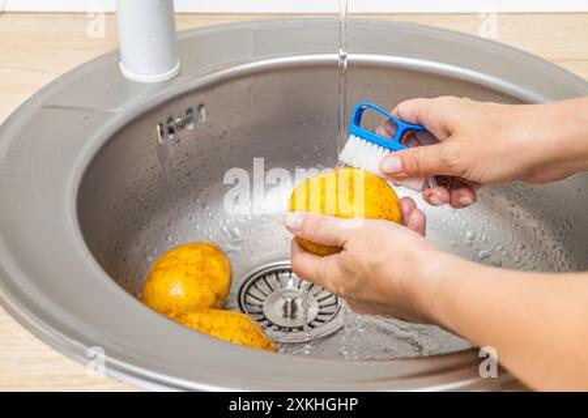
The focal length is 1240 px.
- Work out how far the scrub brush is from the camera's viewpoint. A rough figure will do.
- 112 cm
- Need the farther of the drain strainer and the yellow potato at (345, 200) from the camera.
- the drain strainer
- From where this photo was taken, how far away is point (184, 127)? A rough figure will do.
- 127 cm
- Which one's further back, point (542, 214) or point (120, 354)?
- point (542, 214)
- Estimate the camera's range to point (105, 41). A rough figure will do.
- 131 cm
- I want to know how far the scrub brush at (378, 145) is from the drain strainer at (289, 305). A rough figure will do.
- 22 cm
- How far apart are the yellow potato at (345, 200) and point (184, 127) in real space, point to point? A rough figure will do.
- 30 cm
